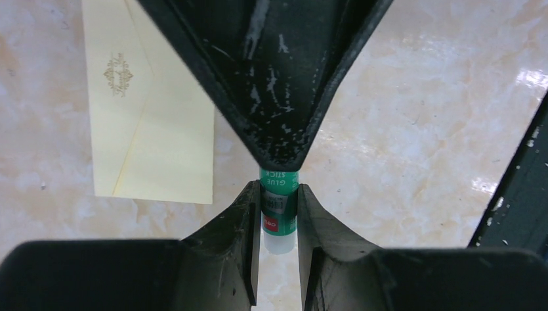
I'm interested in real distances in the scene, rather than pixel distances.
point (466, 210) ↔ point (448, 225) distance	22 millimeters.
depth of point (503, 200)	251 millimeters.
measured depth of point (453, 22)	222 millimeters.
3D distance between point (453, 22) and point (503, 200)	163 millimeters.
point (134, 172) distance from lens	260 millimeters.
